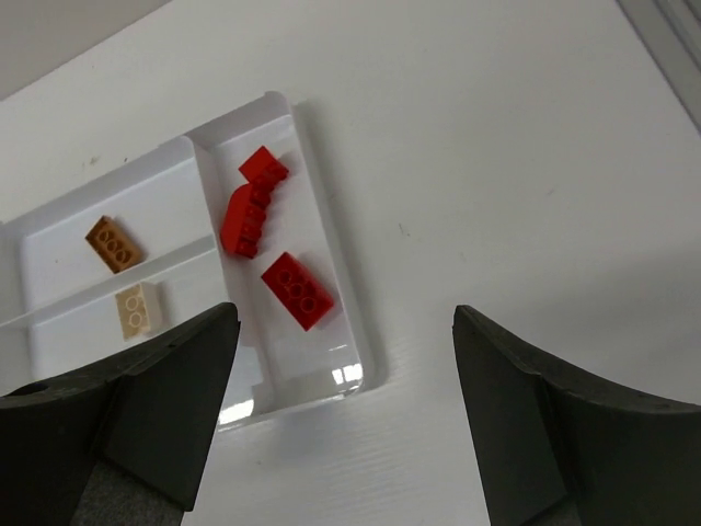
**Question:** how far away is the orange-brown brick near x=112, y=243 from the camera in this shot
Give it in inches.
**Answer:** about 16.9 in

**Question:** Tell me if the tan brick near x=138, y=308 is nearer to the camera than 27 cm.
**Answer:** no

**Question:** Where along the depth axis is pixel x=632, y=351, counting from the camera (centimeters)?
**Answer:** about 30.4 cm

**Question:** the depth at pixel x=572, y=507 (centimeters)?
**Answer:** about 7.0 cm

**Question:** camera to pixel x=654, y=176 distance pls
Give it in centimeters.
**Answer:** about 32.0 cm

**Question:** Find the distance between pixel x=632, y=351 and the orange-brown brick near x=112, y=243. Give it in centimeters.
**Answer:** about 46.9 cm

